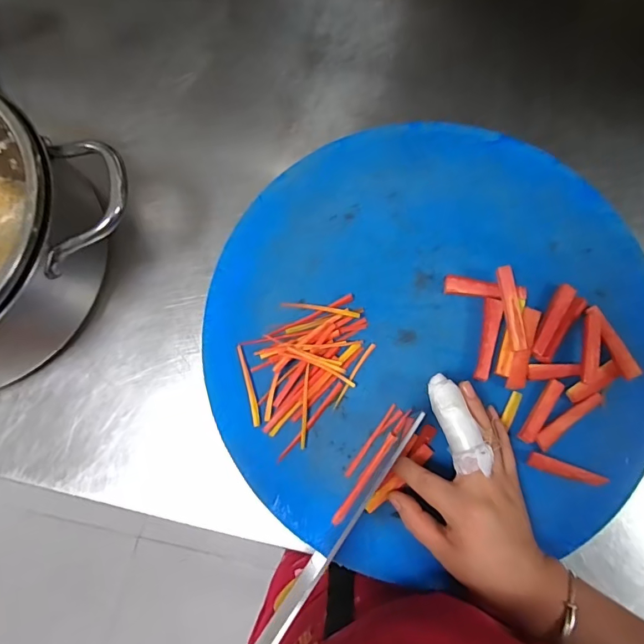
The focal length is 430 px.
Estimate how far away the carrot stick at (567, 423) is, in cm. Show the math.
Opposite edges: (538, 446), (599, 393)
Physical span ~ 6.9 cm
Span in the image = sqrt((599 - 538)**2 + (446 - 393)**2) = 81 px
Depth = focal length * physical span / span in the image = 430 * 6.9 / 81 = 36.6 cm
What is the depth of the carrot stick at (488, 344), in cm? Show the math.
Opposite edges: (494, 298), (483, 381)
Physical span ~ 7.3 cm
Span in the image = sqrt((494 - 483)**2 + (381 - 298)**2) = 84 px
Depth = focal length * physical span / span in the image = 430 * 7.3 / 84 = 37.4 cm
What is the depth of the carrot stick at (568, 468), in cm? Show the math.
Opposite edges: (528, 457), (604, 484)
Physical span ~ 6.8 cm
Span in the image = sqrt((604 - 528)**2 + (484 - 457)**2) = 81 px
Depth = focal length * physical span / span in the image = 430 * 6.8 / 81 = 36.1 cm
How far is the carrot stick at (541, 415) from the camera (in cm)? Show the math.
Opposite edges: (558, 380), (524, 441)
Physical span ~ 6.0 cm
Span in the image = sqrt((558 - 524)**2 + (441 - 380)**2) = 70 px
Depth = focal length * physical span / span in the image = 430 * 6.0 / 70 = 36.9 cm
